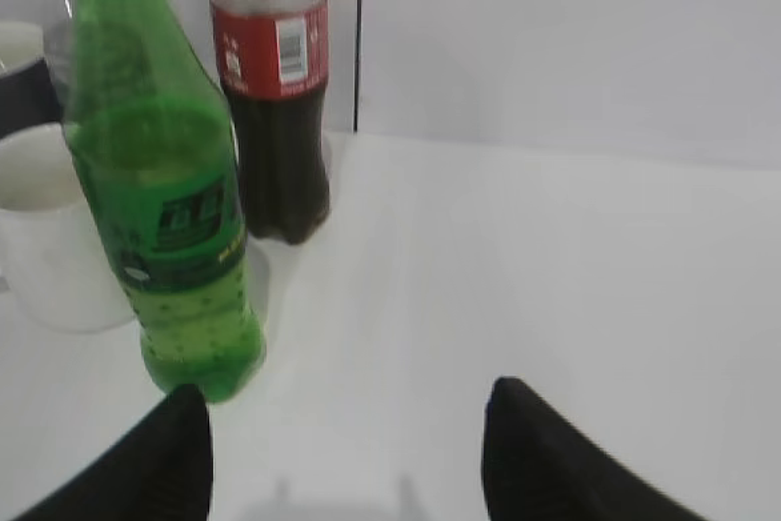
If air were blown at the cola bottle at (269, 40) from the outside inward toward the photo's middle, which way would the cola bottle at (269, 40) be pushed, left or right?
(a) right (b) left
(a) right

If a tool sits on the right side of the white mug in the camera's view and pushes it sideways, will the white mug move away from the gripper?
(a) no (b) yes
(b) yes

If the robot visits the white mug first and then the cola bottle at (269, 40), which way does it travel between them, left or right?
(a) left (b) right
(b) right

Which is nearer to bumping into the bottom border of the picture: the cola bottle at (269, 40) or the white mug?
(a) the cola bottle (b) the white mug
(b) the white mug

